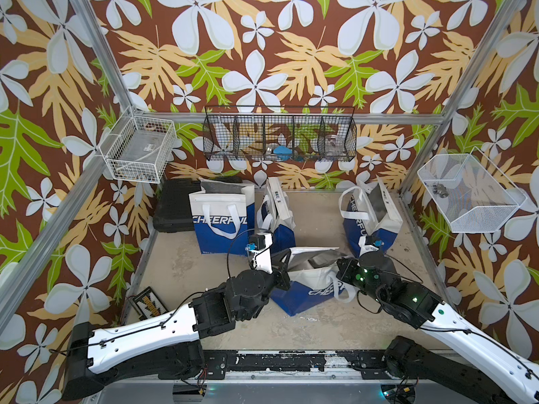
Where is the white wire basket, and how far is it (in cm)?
(139, 154), 85.8 cm
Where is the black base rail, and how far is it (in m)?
(216, 364), 0.757 m
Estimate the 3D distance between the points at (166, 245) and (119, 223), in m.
0.210
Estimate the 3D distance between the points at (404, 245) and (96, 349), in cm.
105.9
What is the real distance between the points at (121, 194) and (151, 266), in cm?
30.1
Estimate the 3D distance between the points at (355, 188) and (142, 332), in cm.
78.1
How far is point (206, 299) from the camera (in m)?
0.511
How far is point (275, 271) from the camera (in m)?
0.557
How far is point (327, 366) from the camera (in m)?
0.770
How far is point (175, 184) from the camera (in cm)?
119.2
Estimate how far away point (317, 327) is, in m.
0.836
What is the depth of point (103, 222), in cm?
79.9
